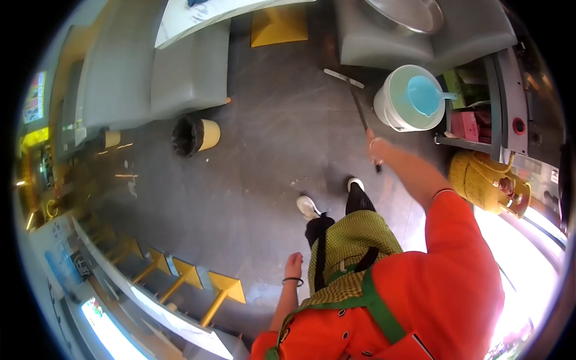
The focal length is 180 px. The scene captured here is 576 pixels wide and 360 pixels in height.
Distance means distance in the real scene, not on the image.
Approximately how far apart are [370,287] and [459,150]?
3.688 feet

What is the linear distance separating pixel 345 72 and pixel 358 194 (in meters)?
0.73

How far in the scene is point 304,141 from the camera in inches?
42.83

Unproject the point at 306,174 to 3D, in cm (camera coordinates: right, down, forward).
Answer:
(7.9, -7.6, 114.8)

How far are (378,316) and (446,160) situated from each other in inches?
46.76

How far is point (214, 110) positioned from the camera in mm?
1118

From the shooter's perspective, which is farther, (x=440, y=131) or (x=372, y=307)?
(x=440, y=131)

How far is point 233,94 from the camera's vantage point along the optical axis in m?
1.07

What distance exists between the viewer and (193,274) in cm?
158.7

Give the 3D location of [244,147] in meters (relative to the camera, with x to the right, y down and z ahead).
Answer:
(-0.327, -0.258, 1.190)

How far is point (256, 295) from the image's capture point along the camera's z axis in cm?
155.0

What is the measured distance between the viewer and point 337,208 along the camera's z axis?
1.16 metres

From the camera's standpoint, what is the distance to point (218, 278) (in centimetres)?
153.9

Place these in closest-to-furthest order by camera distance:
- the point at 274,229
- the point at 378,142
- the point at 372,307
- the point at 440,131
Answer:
1. the point at 372,307
2. the point at 378,142
3. the point at 440,131
4. the point at 274,229

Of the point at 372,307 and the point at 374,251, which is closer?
the point at 372,307

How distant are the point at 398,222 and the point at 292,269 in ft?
2.99

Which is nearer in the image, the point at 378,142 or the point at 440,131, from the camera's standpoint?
the point at 378,142

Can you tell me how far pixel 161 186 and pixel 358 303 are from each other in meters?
1.85

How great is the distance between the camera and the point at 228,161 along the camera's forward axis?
1.25 m

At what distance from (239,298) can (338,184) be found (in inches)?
58.96

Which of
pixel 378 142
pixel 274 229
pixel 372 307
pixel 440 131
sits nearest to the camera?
pixel 372 307

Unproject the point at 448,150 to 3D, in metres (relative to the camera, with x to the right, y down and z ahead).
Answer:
(1.008, -0.232, 0.861)

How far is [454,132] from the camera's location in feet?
2.39
